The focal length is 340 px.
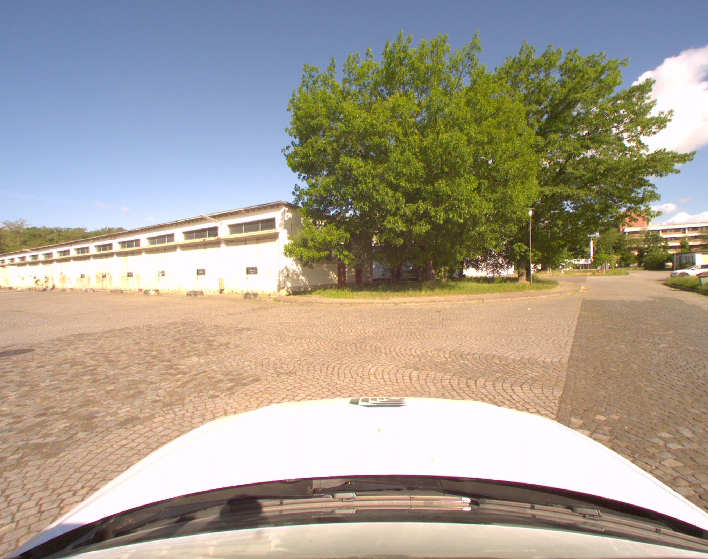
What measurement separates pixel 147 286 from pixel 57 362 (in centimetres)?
2824

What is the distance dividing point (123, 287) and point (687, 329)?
4007 cm

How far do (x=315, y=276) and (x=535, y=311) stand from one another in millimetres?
14440

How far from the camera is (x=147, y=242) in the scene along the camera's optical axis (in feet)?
103

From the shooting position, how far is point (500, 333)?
25.5 feet

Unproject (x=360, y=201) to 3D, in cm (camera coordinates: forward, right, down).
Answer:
(1544, 33, -353)

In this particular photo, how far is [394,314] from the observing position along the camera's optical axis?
11658mm

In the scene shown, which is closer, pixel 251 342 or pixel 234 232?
pixel 251 342

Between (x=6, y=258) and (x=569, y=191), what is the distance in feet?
267

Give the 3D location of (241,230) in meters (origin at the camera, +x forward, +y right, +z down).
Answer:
(25.57, -8.26, -3.59)

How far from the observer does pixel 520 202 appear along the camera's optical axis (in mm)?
15526

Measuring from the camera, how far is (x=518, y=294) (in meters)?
18.5

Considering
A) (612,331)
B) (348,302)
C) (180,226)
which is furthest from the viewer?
(180,226)

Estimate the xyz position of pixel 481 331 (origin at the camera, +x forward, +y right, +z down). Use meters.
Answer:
(8.10, 3.12, 1.23)

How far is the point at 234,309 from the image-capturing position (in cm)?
1487

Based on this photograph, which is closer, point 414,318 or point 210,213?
point 414,318

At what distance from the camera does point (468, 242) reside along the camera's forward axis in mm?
20084

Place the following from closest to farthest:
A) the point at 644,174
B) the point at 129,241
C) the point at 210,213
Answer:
the point at 644,174, the point at 210,213, the point at 129,241

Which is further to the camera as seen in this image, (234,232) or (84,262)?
(84,262)

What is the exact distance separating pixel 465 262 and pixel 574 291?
38.0ft

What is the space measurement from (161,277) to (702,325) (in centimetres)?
3329

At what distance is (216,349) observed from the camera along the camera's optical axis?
702cm

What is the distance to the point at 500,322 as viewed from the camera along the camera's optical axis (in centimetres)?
913
